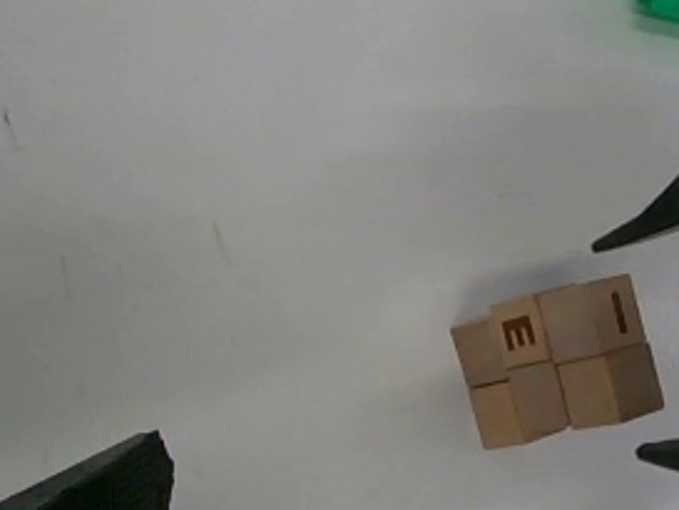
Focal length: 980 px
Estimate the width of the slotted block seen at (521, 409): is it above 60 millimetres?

nope

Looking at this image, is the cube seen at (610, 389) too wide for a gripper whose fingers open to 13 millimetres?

yep

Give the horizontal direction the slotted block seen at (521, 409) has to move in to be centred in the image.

left

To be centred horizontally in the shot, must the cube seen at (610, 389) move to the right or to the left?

left

